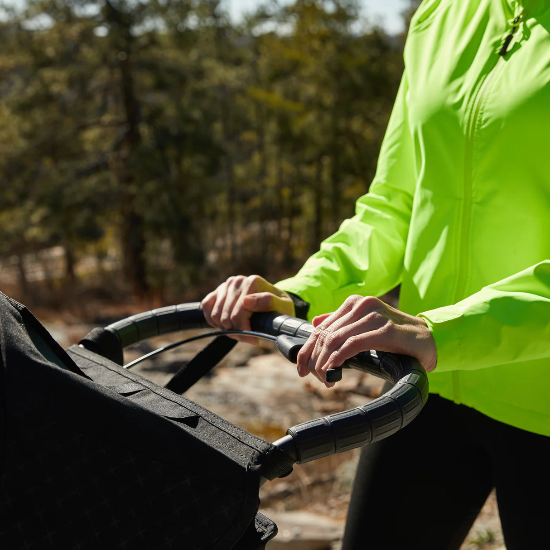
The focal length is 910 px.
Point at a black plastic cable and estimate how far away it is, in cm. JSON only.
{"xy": [197, 338], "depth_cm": 125.4}
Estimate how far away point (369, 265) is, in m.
1.389
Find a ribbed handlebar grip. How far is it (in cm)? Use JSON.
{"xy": [317, 428], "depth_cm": 100.3}
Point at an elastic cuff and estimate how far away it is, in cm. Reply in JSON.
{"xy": [445, 335], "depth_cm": 111.4}
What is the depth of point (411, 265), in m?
1.380
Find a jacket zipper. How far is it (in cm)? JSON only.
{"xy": [468, 176], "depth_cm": 126.7}
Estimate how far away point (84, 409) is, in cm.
95.8
